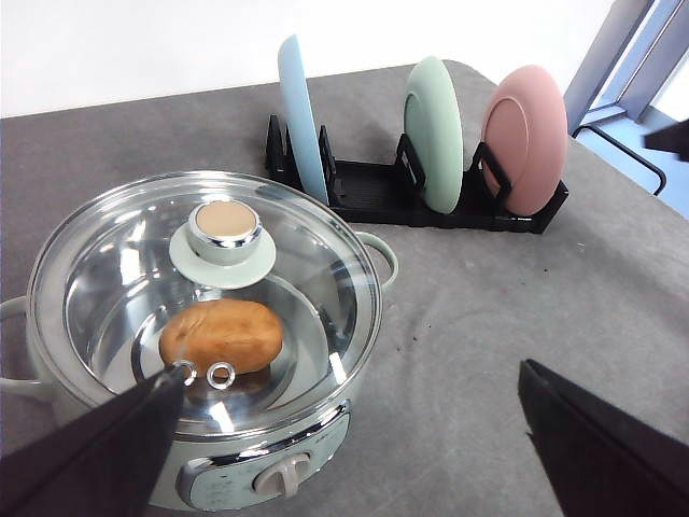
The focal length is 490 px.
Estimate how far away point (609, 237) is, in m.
0.775
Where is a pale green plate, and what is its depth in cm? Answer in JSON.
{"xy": [432, 110], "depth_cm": 56.8}
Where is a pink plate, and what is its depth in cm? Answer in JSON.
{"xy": [524, 123], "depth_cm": 61.7}
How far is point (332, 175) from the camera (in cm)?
63.4
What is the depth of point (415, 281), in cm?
60.7
